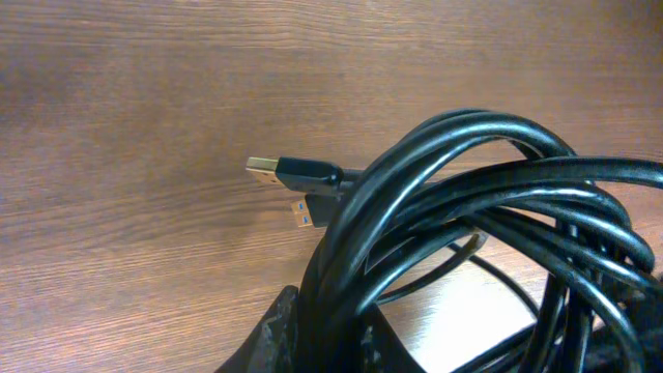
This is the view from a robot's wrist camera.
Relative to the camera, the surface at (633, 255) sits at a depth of 9.0cm.
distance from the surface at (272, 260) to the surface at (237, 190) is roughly 6.9cm
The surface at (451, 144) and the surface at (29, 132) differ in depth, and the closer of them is the surface at (451, 144).
